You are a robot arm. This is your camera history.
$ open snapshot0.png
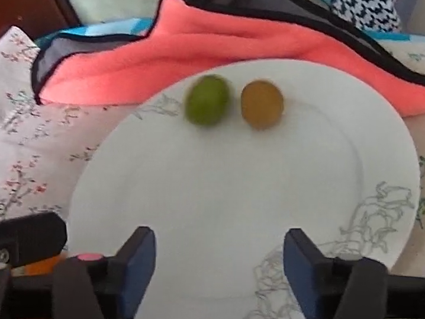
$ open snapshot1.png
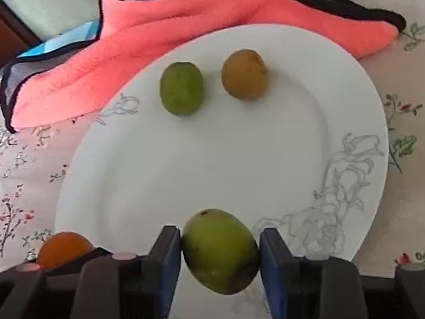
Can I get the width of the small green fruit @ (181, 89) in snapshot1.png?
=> 2.8 cm
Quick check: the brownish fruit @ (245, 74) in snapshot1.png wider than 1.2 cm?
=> yep
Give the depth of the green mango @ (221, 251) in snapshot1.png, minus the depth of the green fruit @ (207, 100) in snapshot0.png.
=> -14.6 cm
